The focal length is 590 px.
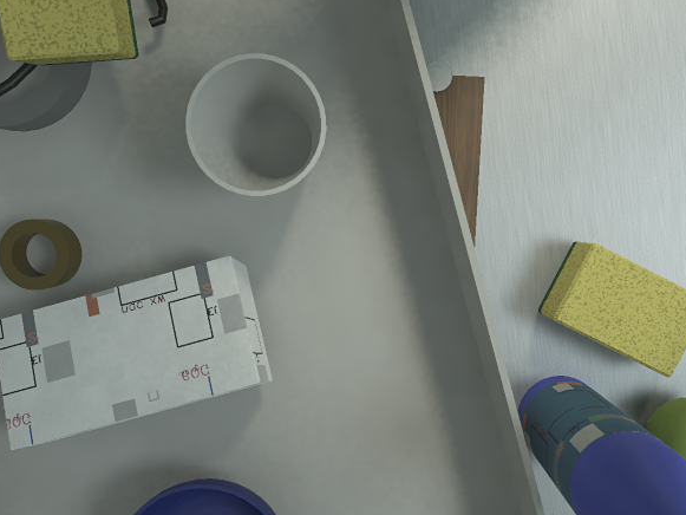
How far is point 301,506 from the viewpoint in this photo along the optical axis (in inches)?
17.83

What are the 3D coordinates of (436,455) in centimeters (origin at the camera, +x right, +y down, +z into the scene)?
(7.1, 15.0, 44.6)

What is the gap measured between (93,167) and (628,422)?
1.312ft

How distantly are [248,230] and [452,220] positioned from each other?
0.152m

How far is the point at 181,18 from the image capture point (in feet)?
1.415

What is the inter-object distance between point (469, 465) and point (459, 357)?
8.4 cm

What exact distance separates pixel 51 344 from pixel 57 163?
0.133 metres

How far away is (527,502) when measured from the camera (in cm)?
40.3

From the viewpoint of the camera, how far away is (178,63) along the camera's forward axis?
1.422 feet

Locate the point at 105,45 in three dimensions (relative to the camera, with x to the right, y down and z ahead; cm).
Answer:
(-14.1, -12.6, 35.7)

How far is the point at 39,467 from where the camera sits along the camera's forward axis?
1.504 ft

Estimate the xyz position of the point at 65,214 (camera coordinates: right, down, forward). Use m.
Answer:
(-0.205, -0.032, 0.444)

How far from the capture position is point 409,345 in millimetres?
441

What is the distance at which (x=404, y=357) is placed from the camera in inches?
17.40

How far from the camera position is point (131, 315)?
0.403m

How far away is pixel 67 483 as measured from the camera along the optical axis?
459 mm
